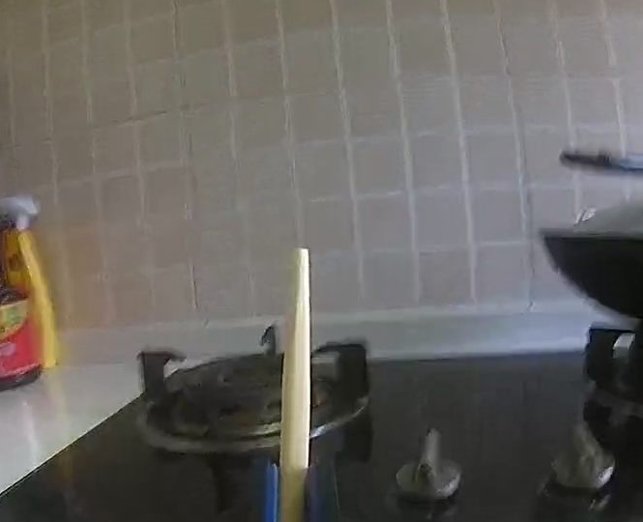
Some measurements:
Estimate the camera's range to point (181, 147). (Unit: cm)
81.6 cm.
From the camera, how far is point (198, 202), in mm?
819 mm.
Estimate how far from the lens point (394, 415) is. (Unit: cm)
51.0 cm.
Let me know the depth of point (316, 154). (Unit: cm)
79.0 cm.
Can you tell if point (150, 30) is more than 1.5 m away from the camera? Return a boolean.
False
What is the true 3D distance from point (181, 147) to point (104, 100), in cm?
14.9 cm.
